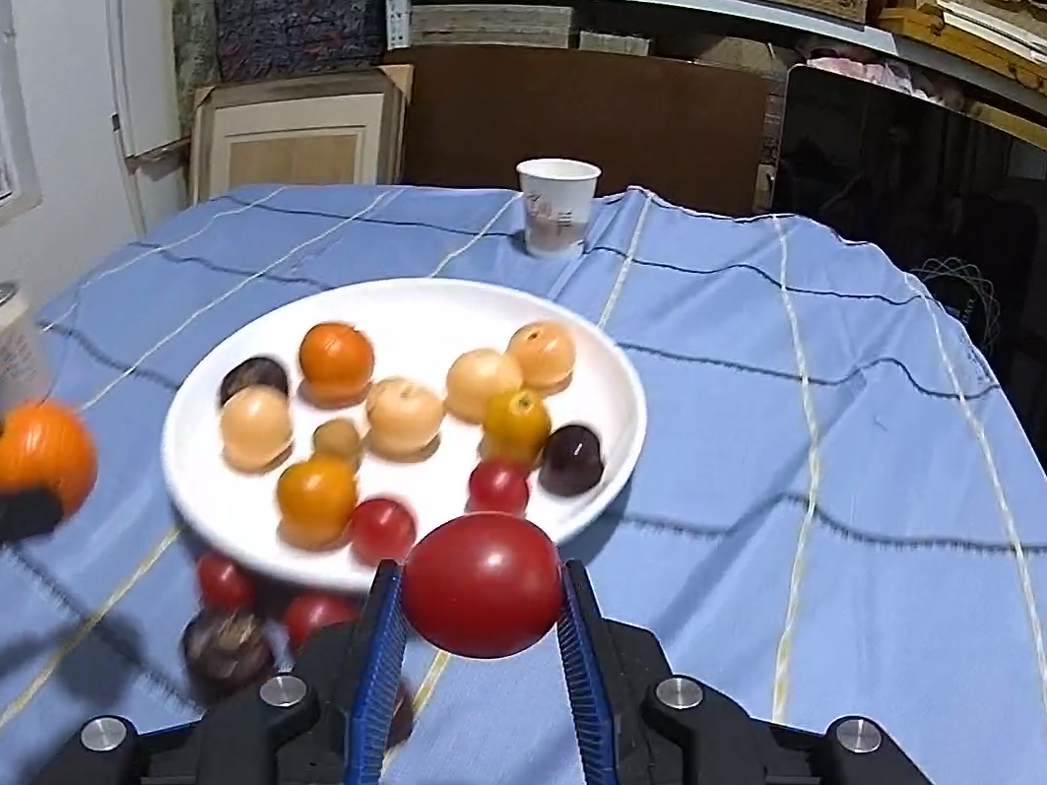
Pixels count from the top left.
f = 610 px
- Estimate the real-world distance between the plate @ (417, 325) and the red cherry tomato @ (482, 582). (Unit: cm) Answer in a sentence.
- distance from the plate @ (417, 325) to the red cherry tomato @ (482, 582) is roughly 31.9 centimeters
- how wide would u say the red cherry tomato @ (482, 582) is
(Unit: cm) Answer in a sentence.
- The width across the red cherry tomato @ (482, 582) works out to 3.0 centimeters.
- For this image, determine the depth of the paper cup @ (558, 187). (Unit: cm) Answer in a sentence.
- The z-distance from the camera to the paper cup @ (558, 187) is 49.3 centimeters.
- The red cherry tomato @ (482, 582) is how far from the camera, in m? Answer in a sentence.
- Looking through the camera, the red cherry tomato @ (482, 582) is about 0.108 meters away.
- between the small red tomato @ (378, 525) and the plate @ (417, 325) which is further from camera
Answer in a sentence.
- As for the small red tomato @ (378, 525) and the plate @ (417, 325), the farther away is the plate.
